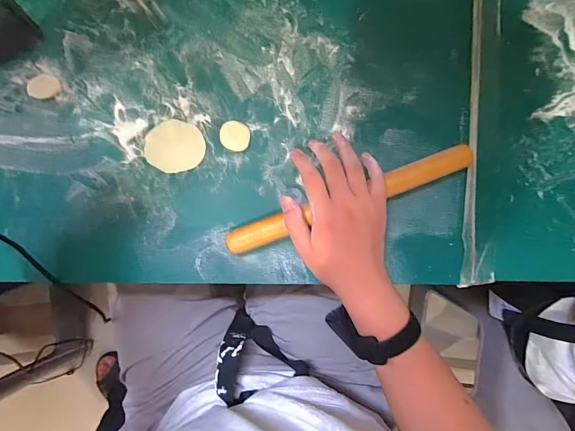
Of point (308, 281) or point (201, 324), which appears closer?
point (308, 281)

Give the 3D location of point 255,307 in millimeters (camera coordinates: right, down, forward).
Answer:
(-54, 157, 561)

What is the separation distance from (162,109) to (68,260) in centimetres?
21.2

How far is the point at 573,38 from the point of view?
15.48 inches

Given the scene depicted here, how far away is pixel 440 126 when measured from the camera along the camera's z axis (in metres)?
0.397

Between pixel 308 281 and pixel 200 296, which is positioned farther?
pixel 200 296

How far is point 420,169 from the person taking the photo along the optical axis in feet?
1.252

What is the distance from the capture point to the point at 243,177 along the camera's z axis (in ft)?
1.289

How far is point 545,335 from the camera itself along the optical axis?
22.97 inches

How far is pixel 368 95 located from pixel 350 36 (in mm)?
73

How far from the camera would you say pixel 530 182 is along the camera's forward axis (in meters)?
0.397

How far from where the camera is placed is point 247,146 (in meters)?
0.388

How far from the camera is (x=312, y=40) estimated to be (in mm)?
391

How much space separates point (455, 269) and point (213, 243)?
0.293 meters

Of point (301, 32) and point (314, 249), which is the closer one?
point (314, 249)

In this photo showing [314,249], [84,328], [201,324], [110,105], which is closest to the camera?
[314,249]

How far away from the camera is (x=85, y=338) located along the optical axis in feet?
3.461

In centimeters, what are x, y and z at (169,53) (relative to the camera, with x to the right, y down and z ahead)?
(-13.9, -19.2, 38.8)

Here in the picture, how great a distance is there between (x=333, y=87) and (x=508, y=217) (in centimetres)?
26.3

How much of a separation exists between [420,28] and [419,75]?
56 mm

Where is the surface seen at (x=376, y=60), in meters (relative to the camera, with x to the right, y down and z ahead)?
(0.106, -0.183, 0.390)

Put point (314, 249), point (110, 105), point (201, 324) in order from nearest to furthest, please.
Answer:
point (314, 249), point (110, 105), point (201, 324)

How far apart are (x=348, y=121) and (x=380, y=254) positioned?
0.160 metres
